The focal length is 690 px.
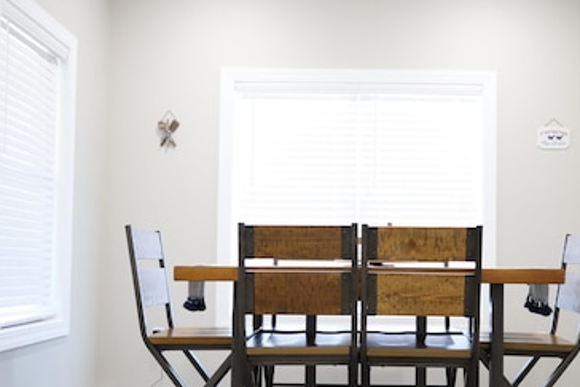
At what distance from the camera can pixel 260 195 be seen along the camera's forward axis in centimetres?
437

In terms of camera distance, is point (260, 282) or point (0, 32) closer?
point (260, 282)

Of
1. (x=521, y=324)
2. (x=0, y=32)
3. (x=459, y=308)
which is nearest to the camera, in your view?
(x=459, y=308)

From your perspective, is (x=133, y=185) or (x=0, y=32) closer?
(x=0, y=32)

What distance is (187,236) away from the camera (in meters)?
4.31

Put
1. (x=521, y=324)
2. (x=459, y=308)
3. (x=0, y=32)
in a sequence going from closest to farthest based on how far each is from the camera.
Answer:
(x=459, y=308), (x=0, y=32), (x=521, y=324)

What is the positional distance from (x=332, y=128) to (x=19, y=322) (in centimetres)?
212

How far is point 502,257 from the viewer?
13.6ft

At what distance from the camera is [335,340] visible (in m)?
2.69

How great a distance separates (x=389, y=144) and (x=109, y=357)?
7.07 feet

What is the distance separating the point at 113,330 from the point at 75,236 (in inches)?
28.1

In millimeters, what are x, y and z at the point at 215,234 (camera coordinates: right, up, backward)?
(-448, -257, -4281)

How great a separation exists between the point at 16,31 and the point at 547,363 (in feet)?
11.2

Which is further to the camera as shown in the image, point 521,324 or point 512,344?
point 521,324

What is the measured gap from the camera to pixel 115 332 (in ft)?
14.0

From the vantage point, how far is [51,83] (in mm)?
3752

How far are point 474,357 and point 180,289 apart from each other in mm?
2266

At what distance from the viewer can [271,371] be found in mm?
3140

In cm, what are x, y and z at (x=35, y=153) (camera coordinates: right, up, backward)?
(-123, 19, -353)

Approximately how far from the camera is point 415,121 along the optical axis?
14.2 ft

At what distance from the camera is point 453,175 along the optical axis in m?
4.29

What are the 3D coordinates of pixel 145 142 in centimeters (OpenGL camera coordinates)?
(-88, 31, -439)

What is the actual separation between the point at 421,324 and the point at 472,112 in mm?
1655
